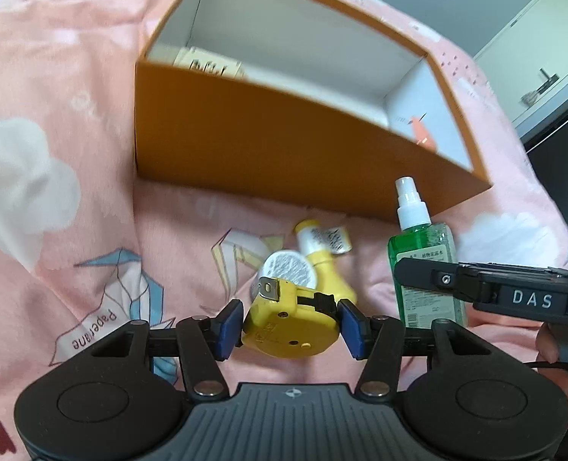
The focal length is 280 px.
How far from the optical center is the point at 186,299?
0.581 ft

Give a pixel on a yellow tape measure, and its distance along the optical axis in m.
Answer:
(287,323), 0.125 m

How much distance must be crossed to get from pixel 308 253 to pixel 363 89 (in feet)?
0.900

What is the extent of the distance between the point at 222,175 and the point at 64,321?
143 millimetres

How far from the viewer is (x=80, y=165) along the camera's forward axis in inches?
5.18

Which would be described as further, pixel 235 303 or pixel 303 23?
pixel 303 23

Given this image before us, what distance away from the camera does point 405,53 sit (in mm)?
289

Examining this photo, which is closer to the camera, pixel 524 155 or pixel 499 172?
pixel 499 172

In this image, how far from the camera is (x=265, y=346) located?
135mm

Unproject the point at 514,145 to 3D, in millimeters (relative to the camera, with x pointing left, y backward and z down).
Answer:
(-350, -310, -134)

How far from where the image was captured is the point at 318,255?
0.221 m

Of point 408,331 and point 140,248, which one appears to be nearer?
point 408,331

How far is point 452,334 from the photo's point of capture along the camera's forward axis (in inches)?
3.19

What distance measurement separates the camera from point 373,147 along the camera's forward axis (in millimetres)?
170

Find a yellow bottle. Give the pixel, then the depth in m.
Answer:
(324, 261), 0.218 m

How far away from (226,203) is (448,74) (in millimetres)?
923

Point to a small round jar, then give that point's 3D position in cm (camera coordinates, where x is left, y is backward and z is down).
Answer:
(290, 270), at (-0.4, -19.4, 2.7)

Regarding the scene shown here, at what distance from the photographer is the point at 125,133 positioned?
0.562 ft

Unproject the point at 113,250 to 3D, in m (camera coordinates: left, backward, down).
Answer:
(0.103, -0.148, 0.011)

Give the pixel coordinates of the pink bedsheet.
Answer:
(64, 250)

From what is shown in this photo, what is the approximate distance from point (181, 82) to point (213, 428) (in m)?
0.139
